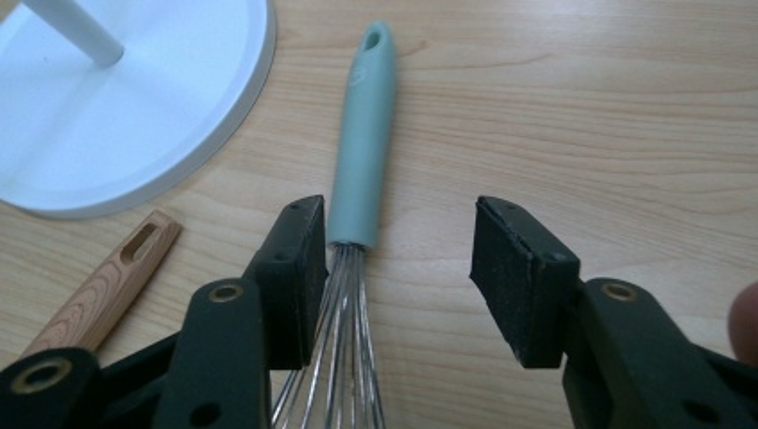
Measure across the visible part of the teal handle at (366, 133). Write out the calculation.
True size ≈ 2.3 cm
Opposite edges: (341, 130), (389, 136)
Size in the image = √((389 - 341)² + (136 - 130)²) = 48 px
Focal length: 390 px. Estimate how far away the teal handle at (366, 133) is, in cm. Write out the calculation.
Distance = focal length × true size / size in the image = 390 × 2.3 / 48 = 18.7 cm
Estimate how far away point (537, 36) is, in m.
0.206
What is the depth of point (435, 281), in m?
0.170
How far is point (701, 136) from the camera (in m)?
0.172
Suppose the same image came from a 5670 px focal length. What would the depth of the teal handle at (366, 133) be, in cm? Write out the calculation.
Distance = focal length × true size / size in the image = 5670 × 2.3 / 48 = 271.7 cm
